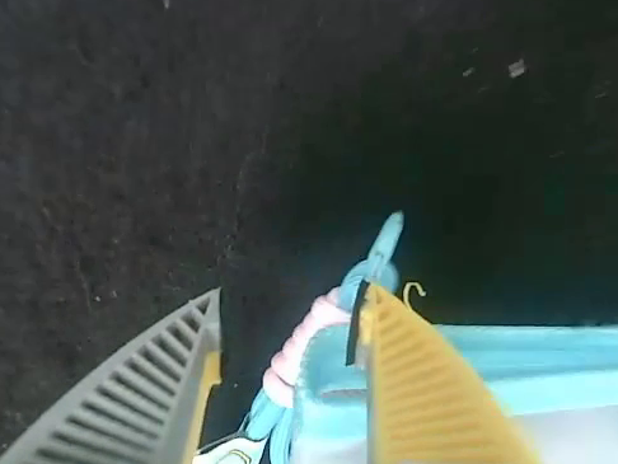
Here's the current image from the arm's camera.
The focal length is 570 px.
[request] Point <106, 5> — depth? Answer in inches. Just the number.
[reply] 5.8
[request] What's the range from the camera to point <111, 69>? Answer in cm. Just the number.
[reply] 15.3
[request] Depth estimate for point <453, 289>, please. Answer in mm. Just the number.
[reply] 174
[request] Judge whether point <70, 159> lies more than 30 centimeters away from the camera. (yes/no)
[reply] No
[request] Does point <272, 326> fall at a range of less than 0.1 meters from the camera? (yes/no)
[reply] No
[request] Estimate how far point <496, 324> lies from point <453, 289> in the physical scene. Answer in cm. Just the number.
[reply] 1.9
